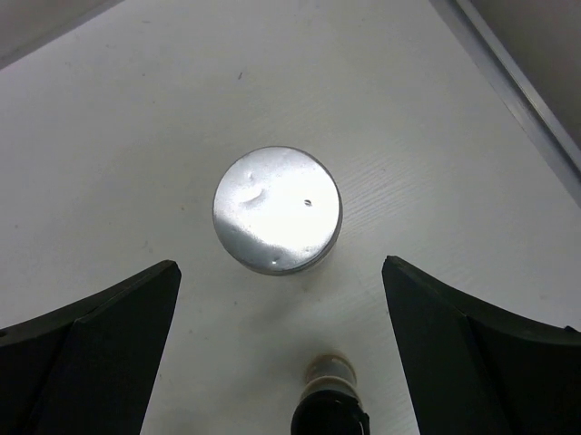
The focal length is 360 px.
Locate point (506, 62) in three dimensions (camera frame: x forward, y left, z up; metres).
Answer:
(0.314, -0.190, 0.141)

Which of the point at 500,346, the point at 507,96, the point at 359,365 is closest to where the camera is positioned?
the point at 500,346

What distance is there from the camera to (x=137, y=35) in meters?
0.35

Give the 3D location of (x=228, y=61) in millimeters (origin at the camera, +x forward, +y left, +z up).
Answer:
(337, 61, 152)

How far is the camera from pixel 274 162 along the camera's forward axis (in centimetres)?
15.9

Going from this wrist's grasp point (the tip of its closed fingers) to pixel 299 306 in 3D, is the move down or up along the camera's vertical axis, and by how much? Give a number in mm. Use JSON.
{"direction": "down", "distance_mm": 52}

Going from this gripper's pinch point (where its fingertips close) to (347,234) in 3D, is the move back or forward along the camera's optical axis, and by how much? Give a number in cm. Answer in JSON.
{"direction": "forward", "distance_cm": 15.1}

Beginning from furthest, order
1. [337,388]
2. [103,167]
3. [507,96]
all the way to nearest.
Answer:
[103,167]
[507,96]
[337,388]

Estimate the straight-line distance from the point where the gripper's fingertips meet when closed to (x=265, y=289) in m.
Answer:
0.16

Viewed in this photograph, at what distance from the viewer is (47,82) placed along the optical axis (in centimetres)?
35.2

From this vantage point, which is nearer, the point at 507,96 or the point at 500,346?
the point at 500,346

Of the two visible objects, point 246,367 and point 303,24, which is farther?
point 303,24

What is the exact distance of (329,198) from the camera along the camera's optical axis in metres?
0.15

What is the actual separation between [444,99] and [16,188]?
0.40 m

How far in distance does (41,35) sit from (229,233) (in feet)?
1.20

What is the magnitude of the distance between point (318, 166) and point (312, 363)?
0.19 meters

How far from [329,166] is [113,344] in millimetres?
244

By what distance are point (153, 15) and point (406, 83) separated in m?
0.26

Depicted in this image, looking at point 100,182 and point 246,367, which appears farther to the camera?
point 100,182

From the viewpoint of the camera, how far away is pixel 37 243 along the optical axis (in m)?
0.33

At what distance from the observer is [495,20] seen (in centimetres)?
32.9

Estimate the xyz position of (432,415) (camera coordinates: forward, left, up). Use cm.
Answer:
(9.8, -3.9, -5.4)

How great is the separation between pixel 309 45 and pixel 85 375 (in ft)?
1.07

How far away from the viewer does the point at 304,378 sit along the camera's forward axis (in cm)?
28.6

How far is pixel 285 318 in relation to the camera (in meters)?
0.29

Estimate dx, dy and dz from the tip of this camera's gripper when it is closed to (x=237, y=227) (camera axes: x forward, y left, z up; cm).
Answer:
(0.8, 1.9, 1.6)

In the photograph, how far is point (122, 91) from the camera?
1.125ft
